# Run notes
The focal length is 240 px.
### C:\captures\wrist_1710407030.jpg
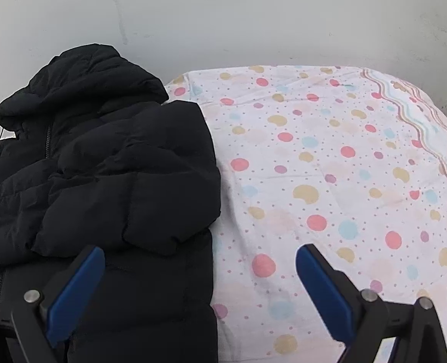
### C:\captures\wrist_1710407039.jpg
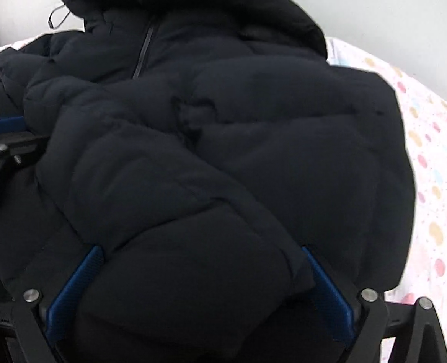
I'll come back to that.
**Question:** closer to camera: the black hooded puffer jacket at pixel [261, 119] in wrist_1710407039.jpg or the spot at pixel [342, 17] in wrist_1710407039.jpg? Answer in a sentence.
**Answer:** Depth-wise, of the black hooded puffer jacket at pixel [261, 119] in wrist_1710407039.jpg and the spot at pixel [342, 17] in wrist_1710407039.jpg, the nearer is the black hooded puffer jacket at pixel [261, 119] in wrist_1710407039.jpg.

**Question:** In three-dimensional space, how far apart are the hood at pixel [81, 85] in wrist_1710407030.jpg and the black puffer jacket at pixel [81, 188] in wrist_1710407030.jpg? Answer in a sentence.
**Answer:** The black puffer jacket at pixel [81, 188] in wrist_1710407030.jpg lies at a distance from the hood at pixel [81, 85] in wrist_1710407030.jpg of about 20.8cm.

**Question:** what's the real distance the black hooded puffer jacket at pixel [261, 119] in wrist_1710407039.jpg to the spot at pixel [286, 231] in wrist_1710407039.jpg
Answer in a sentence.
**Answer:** The estimated distance from the spot at pixel [286, 231] in wrist_1710407039.jpg to the black hooded puffer jacket at pixel [261, 119] in wrist_1710407039.jpg is 6.9cm.

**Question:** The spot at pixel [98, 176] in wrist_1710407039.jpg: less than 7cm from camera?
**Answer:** no

